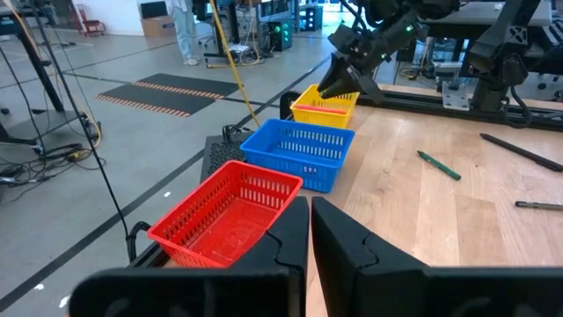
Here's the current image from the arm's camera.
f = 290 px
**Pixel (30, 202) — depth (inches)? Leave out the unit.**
68.5

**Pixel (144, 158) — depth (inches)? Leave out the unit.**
84.0

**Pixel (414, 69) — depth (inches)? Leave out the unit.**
141.8

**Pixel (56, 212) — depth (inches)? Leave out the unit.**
65.2

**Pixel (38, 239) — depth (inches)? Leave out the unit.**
58.3

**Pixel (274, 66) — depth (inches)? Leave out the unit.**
162.3

